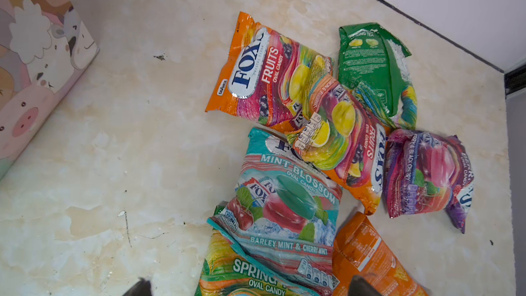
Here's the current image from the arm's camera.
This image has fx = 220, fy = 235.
> If paper is unrolled rightward across the image from beyond both, which of the orange pouch @ (261, 88) or the green pouch @ (373, 72) vanishes under it second?
the green pouch
> Sliding the camera sideways to get the green pouch @ (373, 72) out of the shot quickest, which way should it move, left or right?
left
